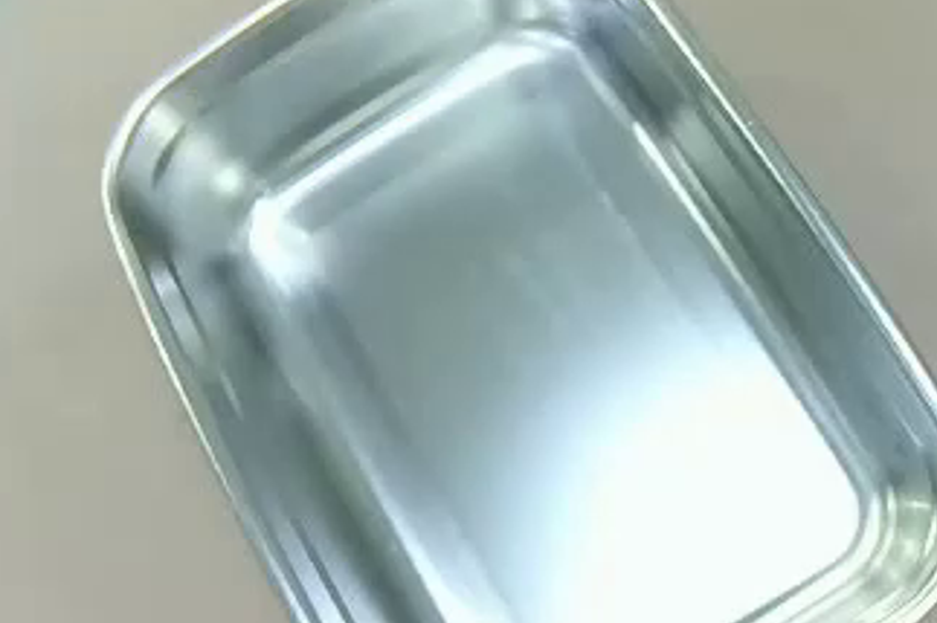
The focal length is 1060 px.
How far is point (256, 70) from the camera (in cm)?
23.4
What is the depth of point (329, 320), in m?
0.265
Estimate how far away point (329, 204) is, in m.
0.270
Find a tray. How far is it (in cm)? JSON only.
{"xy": [590, 462], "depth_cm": 25.2}
